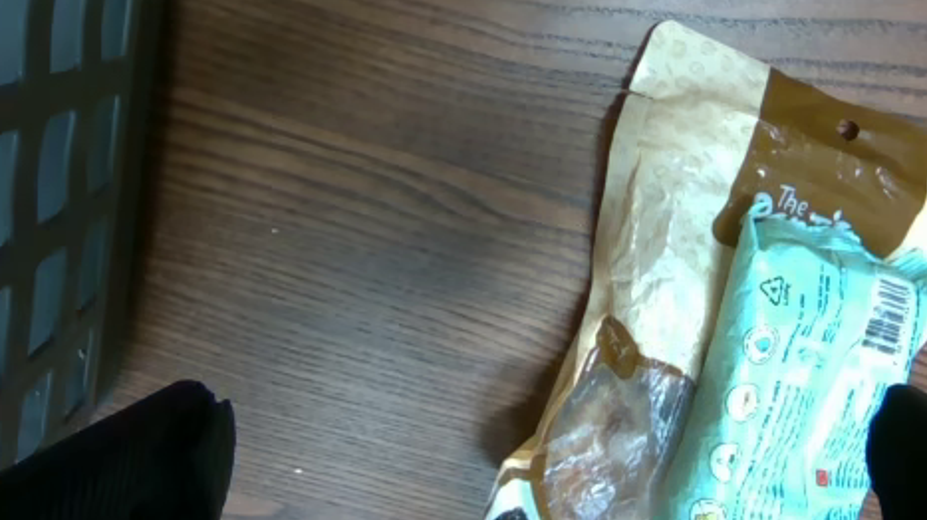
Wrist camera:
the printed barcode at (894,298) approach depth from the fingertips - 107 millimeters
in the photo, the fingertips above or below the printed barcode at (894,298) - Below
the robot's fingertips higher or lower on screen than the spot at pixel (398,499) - Higher
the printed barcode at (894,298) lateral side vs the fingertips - Right
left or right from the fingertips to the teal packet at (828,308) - Right
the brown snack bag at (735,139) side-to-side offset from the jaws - Right: 69 millimeters
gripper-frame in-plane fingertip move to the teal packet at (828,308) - Right: 97 millimeters and down: 52 millimeters
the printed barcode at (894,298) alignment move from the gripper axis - Right: 123 millimeters and down: 55 millimeters
